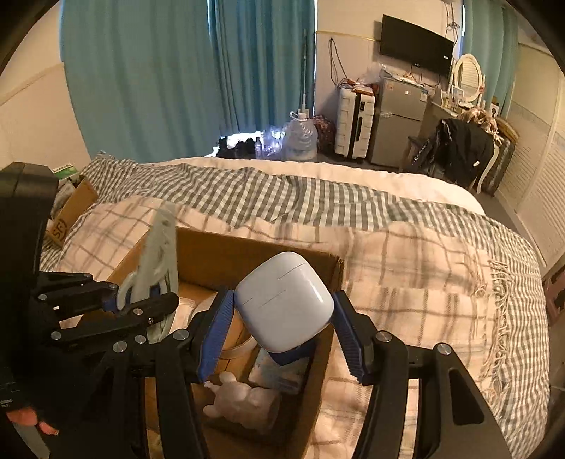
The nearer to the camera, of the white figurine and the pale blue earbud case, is the pale blue earbud case.
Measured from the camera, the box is 227 millimeters away.
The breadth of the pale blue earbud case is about 47 millimeters.
